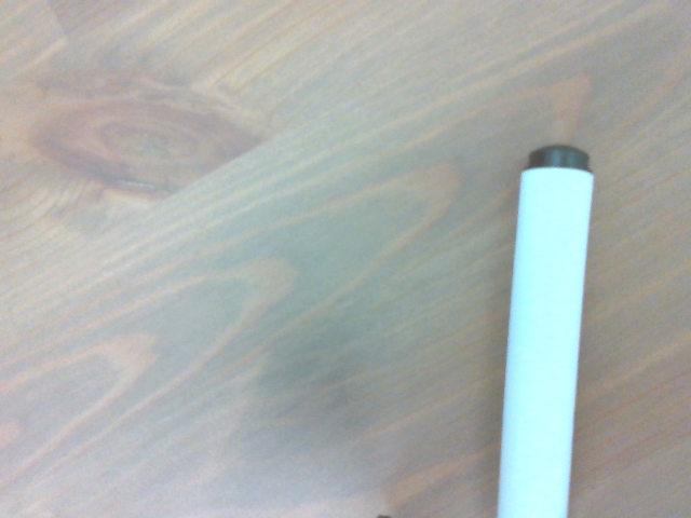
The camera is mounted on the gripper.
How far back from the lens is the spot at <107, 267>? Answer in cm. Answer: 16.0 centimeters.
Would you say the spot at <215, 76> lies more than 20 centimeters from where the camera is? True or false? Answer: False.
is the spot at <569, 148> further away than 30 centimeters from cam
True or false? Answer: False.
